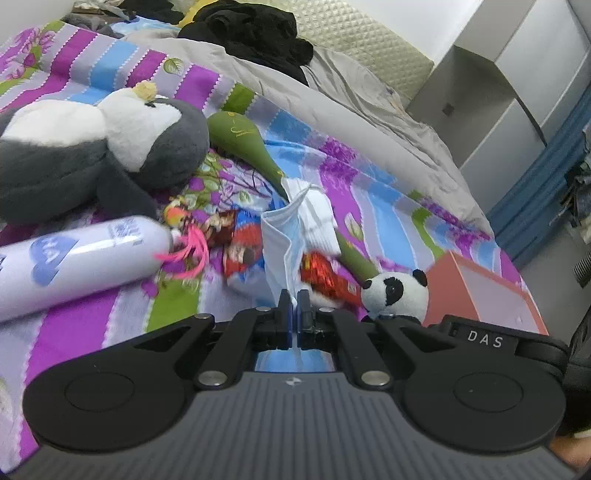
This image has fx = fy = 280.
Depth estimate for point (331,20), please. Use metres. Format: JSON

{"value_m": 1.348}

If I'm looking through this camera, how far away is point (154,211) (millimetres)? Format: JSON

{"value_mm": 268}

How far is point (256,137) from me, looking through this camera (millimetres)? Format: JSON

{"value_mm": 445}

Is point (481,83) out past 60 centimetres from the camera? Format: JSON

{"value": true}

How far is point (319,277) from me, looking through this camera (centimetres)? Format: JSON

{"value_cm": 31.0}

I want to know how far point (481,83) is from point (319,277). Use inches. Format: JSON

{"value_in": 89.0}

